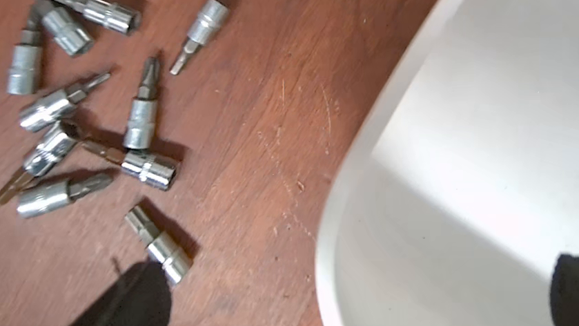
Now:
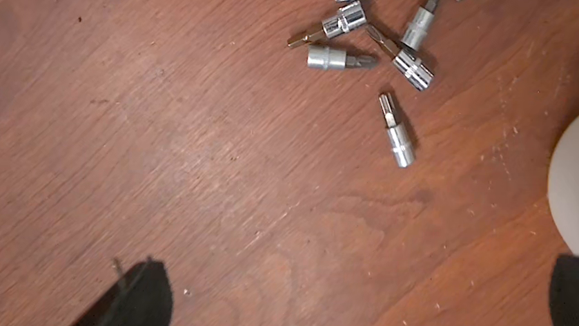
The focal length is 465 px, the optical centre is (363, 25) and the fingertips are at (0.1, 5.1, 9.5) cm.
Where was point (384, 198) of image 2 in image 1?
[182, 322]
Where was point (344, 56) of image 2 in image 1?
[63, 188]
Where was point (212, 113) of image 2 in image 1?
out of view
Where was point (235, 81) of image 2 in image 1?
out of view
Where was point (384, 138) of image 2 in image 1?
[150, 257]
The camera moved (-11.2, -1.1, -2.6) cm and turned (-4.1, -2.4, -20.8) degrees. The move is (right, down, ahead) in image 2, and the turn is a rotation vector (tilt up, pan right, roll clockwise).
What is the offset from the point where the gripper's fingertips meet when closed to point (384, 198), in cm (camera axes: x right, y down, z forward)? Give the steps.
Match in image 1: (182, 322)
Lens distortion: small
Corrected for the turn = (182, 322) rotated by (4.1, 2.4, 20.8) degrees = (127, 199)
Shift in x = 127 − 384 = -257 px
Pixels from centre = 127 − 363 = -236 px
Depth = (focal length × move right − pixels from centre × move ahead) / shift = (465 × (-11.2) − (-236) × (-2.6)) / (-257) = (-5208 − 613.6) / (-257) = -5821.6 / (-257) = 22.7 cm
Right of the camera ≈ 1.0 cm
Down from the camera ≈ 7.9 cm
Offset = (right, down, depth) − fingertips = (1.0, 7.9, 22.7) − (0.1, 5.1, 9.5) = (0.9, 2.8, 13.2) cm
If I closed now, would that point be between the fingertips? no
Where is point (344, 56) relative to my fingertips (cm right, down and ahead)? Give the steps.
Match in image 1: (63, 188)
Lens distortion: small
Corrected for the turn = (63, 188) rotated by (4.1, 2.4, 20.8) degrees = (63, 40)
Shift in x = 63 − 344 = -281 px
Pixels from centre = 63 − 363 = -300 px
Depth = (focal length × move right − pixels from centre × move ahead) / shift = (465 × (-11.2) − (-300) × (-2.6)) / (-281) = (-5208 − 780) / (-281) = -5988 / (-281) = 21.3 cm
Right of the camera = (x − centre x) × depth / focal length = (344 − 363) × 21.3 / 465 = -0.9 cm
Down from the camera = (y − centre y) × depth / focal length = (56 − 25) × 21.3 / 465 = 1.4 cm
Offset = (right, down, depth) − fingertips = (-0.9, 1.4, 21.3) − (0.1, 5.1, 9.5) = (-1.0, -3.7, 11.8) cm
If I closed now, would that point be between the fingertips? no
